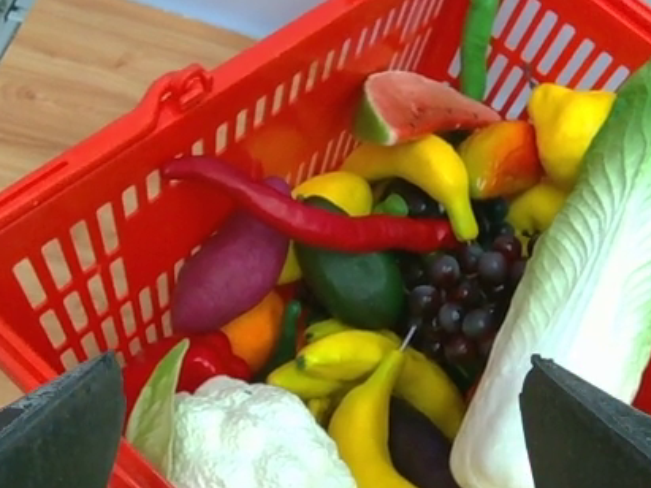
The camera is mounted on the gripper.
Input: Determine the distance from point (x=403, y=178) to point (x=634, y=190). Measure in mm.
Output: approximately 171 mm
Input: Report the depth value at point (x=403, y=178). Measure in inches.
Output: approximately 19.7 in
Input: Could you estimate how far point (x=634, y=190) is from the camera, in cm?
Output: approximately 37.2 cm
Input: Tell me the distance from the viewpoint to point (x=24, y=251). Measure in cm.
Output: approximately 29.6 cm
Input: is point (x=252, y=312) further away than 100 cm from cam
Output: no
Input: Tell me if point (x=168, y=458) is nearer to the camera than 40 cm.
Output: yes
